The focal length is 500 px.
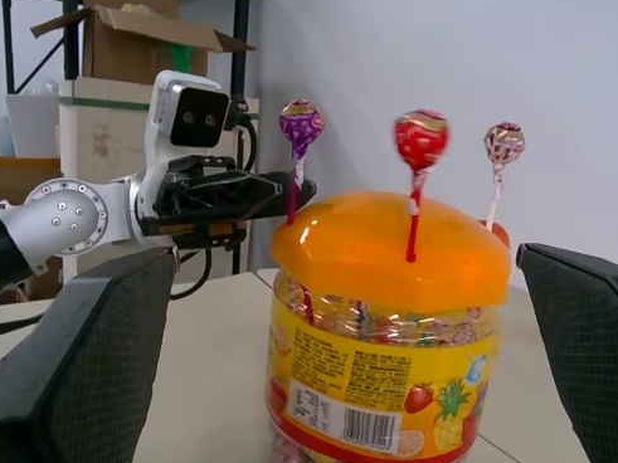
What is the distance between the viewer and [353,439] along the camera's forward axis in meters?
0.26

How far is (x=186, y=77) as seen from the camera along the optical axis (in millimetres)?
336

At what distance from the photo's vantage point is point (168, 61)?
3.466 feet

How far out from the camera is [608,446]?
7.0cm

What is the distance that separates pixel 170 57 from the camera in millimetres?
1057

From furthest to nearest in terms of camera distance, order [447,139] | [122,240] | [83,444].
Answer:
[122,240] > [447,139] > [83,444]

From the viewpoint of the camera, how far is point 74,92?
97.6 cm

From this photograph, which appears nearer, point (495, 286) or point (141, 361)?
point (141, 361)

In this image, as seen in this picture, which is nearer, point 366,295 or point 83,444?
point 83,444

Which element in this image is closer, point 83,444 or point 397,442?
point 83,444

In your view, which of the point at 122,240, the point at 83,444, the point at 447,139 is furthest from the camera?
the point at 122,240

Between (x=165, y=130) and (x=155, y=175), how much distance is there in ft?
0.10

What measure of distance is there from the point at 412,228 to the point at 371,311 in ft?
0.15

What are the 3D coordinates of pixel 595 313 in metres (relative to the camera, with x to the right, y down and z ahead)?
(0.044, 0.013, 0.073)

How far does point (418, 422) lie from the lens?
25.7 centimetres

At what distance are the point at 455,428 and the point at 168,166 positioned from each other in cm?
24.1

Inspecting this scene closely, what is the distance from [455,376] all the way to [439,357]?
0.02m

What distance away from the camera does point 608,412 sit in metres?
0.07

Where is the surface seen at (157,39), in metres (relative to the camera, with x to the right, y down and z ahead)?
(-0.312, -0.398, 1.034)

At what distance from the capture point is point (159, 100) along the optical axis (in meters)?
0.33

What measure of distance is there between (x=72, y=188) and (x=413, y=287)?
0.25 m

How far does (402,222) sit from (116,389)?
0.20m

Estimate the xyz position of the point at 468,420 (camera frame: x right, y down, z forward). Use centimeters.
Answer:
(9.0, 10.7, 27.5)
